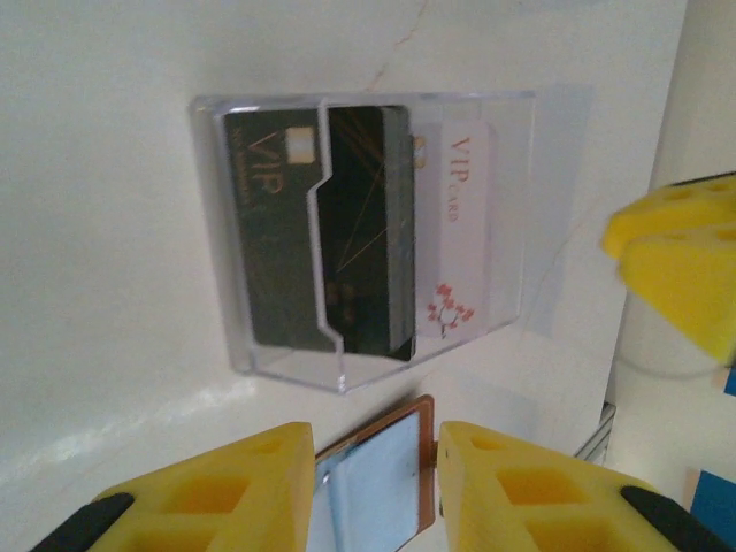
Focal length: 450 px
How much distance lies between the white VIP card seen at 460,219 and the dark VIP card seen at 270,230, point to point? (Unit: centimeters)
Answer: 6.9 centimeters.
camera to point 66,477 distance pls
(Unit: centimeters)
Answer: 14.5 centimeters.
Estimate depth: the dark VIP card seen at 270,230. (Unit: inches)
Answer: 6.1 inches.
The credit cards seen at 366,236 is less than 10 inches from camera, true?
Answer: Yes.
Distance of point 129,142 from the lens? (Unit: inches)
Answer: 5.4 inches.
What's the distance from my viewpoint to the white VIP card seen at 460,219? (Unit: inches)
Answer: 6.7 inches.
